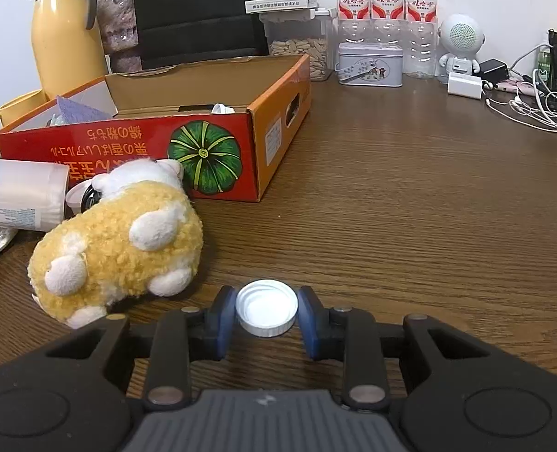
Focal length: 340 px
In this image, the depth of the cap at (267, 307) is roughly 5.5 inches.
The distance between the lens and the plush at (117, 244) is 6.1 inches.
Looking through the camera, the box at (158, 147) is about 9.6 inches away.
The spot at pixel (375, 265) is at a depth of 7.7 inches.
